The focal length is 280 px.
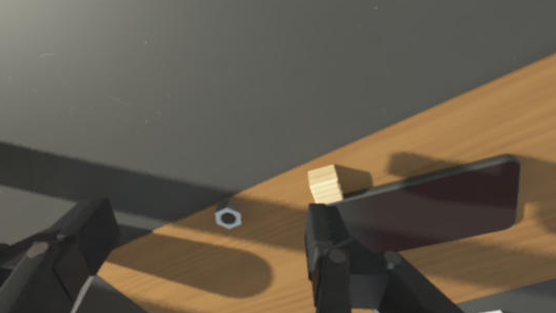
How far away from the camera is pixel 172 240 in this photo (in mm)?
245

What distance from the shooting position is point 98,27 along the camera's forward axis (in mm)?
157

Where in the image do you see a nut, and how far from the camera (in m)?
[227,218], 0.224 m

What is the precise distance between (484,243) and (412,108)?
0.489 feet

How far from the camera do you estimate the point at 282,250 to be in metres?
0.25

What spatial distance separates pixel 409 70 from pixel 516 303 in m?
0.28

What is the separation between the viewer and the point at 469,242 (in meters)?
0.24

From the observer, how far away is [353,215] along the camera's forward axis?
0.700 ft

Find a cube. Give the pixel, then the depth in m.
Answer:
[325, 185], 0.186 m

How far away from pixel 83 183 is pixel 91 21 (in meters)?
0.12

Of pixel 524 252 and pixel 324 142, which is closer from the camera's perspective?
pixel 324 142

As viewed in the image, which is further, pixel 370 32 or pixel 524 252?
pixel 524 252

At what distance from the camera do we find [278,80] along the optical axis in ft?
0.56

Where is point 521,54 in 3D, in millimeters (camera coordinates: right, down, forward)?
(142, -60, 160)

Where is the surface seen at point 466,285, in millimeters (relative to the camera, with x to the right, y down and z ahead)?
(179, 123, 268)

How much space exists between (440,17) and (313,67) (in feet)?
0.24

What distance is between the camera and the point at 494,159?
0.619 ft

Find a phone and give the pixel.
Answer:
(435, 205)

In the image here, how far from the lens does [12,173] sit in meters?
0.21
